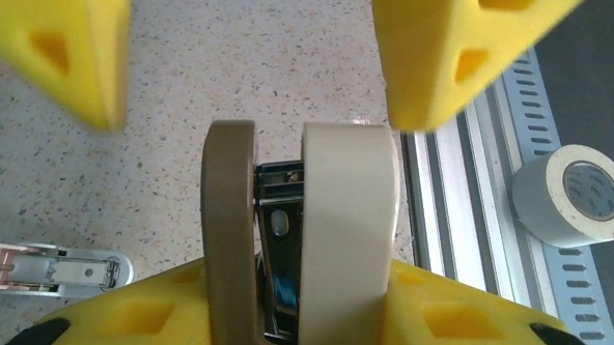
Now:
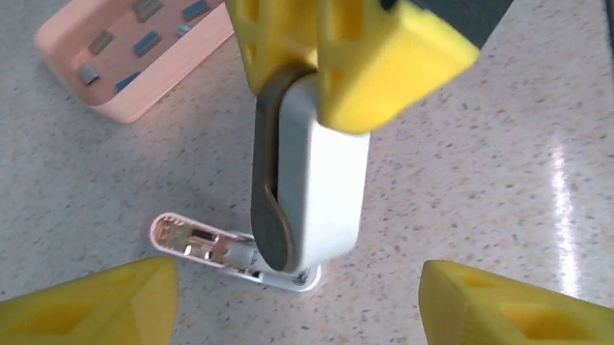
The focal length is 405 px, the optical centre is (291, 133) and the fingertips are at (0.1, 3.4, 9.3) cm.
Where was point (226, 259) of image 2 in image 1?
[12, 277]
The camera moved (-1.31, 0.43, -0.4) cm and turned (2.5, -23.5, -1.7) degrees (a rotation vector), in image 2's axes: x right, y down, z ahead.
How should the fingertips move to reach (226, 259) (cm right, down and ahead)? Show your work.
In image 1: (12, 277)
Lens distortion: small, but the shift is too small to rely on once the turn is undone
Depth ≈ 25.9 cm
Right of the camera = (x - centre x) · depth / focal length = (226 - 291) · 25.9 / 405 = -4.2 cm
Down from the camera = (y - centre y) · depth / focal length = (259 - 133) · 25.9 / 405 = 8.1 cm
From the fingertips = (right, down, depth) - fingertips = (-4.2, 8.1, 25.9) - (0.1, 3.4, 9.3) = (-4.3, 4.7, 16.6) cm
If I closed now, would that point be between the fingertips? no
